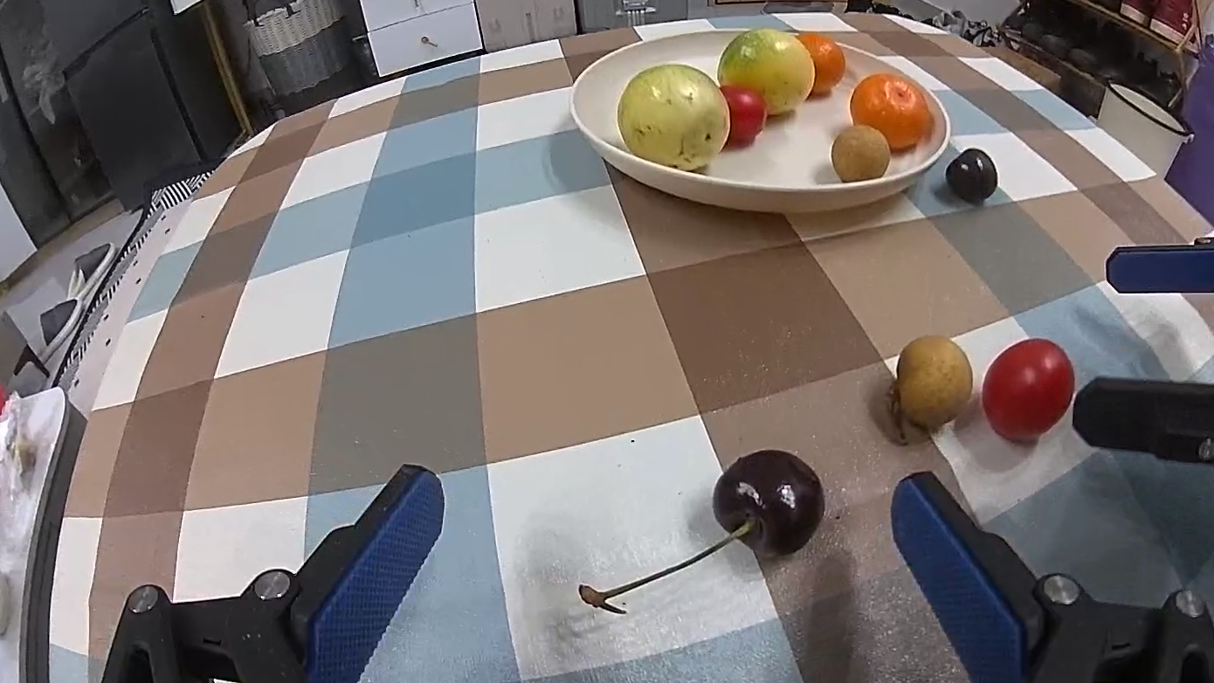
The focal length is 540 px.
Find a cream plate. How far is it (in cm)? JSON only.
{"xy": [784, 171], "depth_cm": 24.5}
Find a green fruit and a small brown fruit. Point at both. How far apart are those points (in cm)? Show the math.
Green fruit: pixel (672, 112), depth ≈ 20.9 cm
Small brown fruit: pixel (857, 152), depth ≈ 21.7 cm
Offset in the image plane ≈ 8.1 cm
Depth offset = 21.7 - 20.9 = 0.8 cm
Distance = sqrt(offset in the image plane^2 + depth offset^2) = sqrt(8.1^2 + 0.8^2) = 8.1 cm
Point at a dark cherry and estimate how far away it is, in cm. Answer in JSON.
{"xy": [769, 486], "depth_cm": 12.1}
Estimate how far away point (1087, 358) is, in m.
0.17
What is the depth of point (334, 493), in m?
0.14
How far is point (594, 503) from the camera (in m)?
0.14
